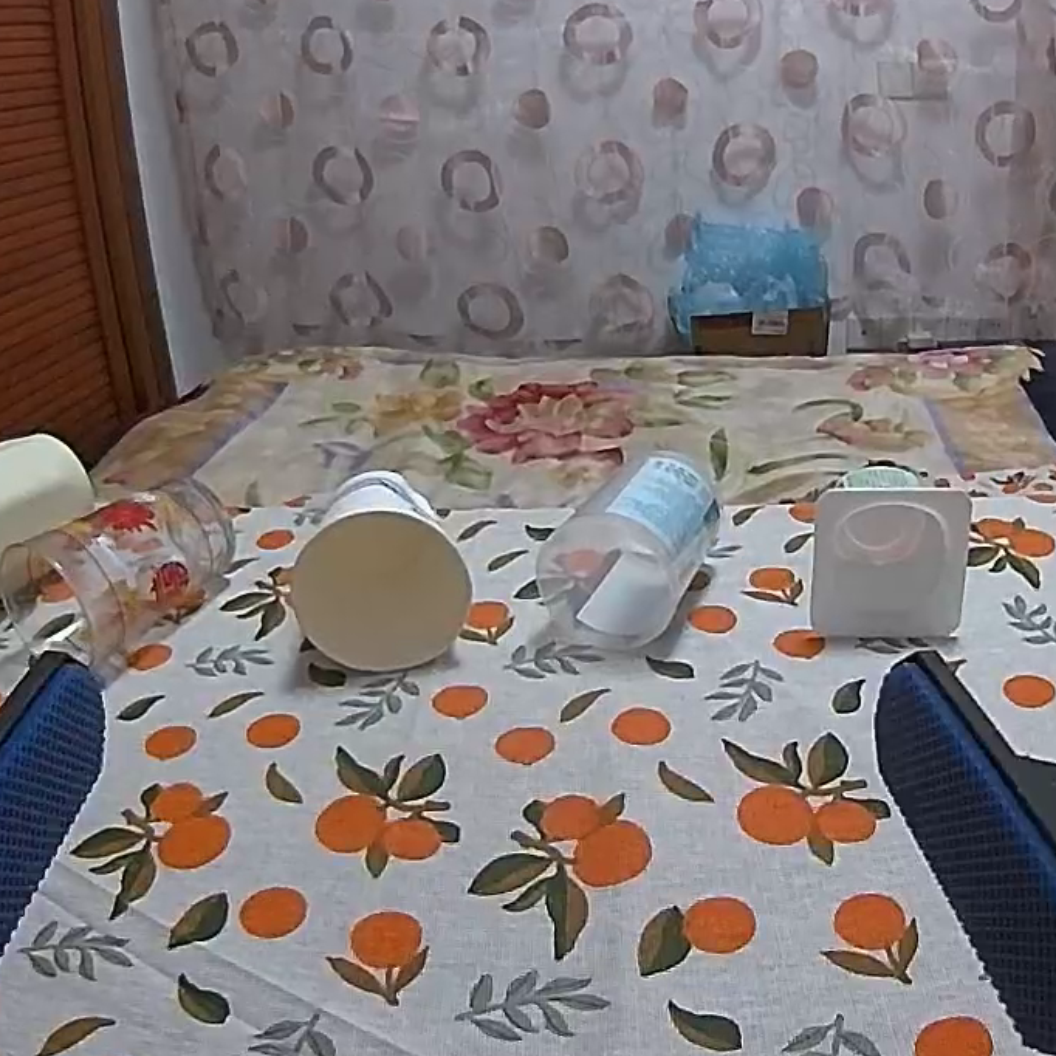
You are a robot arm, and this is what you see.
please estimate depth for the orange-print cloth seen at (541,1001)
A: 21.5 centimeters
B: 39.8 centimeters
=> A
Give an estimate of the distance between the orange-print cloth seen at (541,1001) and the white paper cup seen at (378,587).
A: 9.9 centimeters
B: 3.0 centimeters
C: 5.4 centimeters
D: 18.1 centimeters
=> D
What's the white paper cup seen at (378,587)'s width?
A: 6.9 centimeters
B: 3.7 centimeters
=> A
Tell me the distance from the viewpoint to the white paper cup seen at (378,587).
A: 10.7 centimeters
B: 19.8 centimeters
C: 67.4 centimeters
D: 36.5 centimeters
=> D
